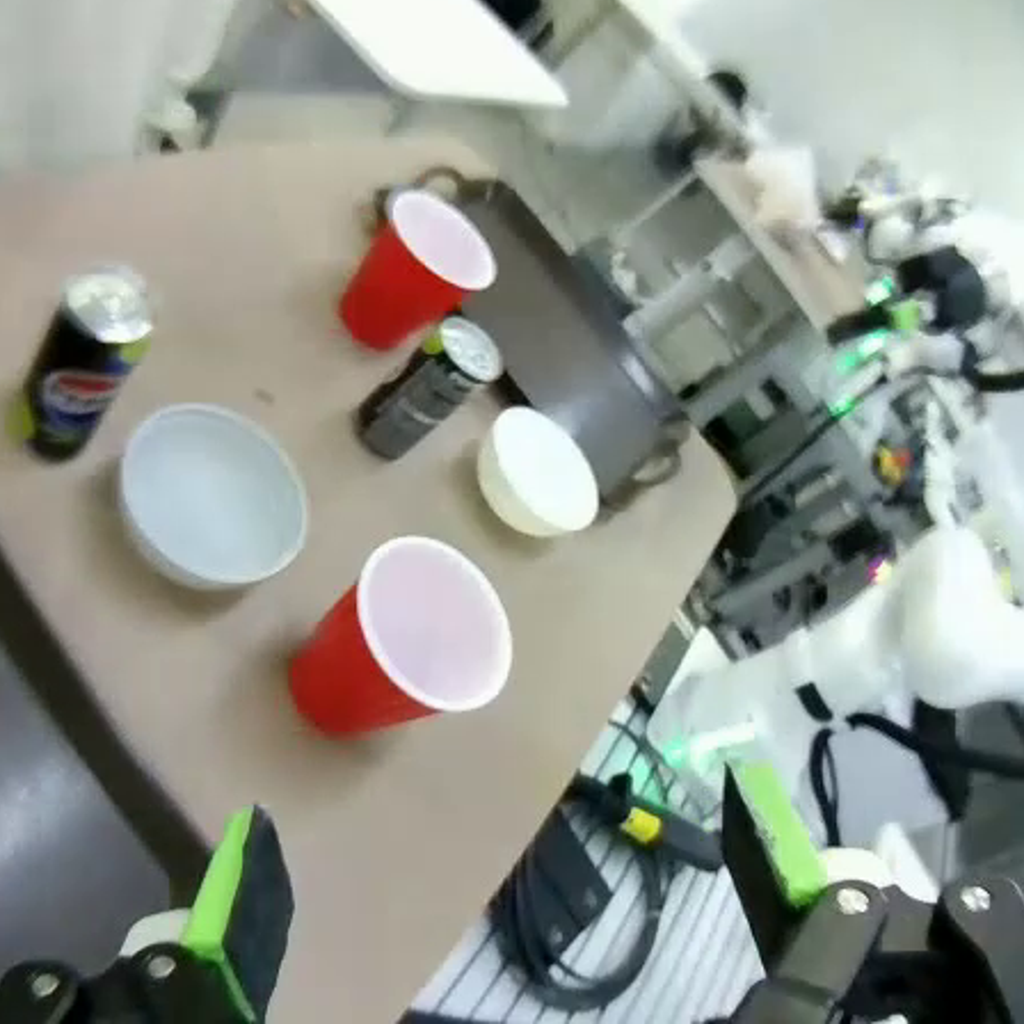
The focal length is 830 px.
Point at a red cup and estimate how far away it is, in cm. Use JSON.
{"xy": [405, 636], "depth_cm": 46.3}
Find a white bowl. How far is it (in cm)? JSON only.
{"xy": [211, 492], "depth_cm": 49.5}
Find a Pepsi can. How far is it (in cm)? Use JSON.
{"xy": [85, 362], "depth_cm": 37.5}
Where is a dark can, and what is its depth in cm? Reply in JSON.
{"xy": [428, 385], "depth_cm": 55.4}
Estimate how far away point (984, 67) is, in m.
3.149
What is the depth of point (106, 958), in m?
0.318
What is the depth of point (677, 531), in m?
0.866
